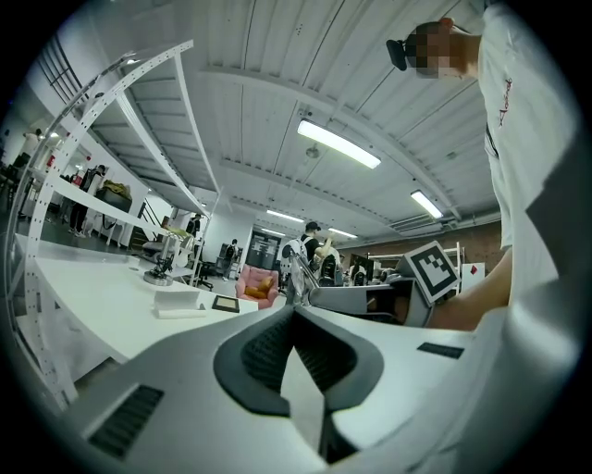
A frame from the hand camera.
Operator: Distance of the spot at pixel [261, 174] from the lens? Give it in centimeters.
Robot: 279.8 cm.
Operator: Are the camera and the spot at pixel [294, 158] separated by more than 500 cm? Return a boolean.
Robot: False
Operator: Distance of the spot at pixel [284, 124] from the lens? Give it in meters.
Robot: 1.703 m.
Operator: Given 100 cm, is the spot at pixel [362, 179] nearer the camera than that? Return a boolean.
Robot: False
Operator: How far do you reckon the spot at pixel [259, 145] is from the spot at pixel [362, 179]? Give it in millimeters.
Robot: 2020 mm.
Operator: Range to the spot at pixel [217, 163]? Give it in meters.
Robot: 2.530 m.
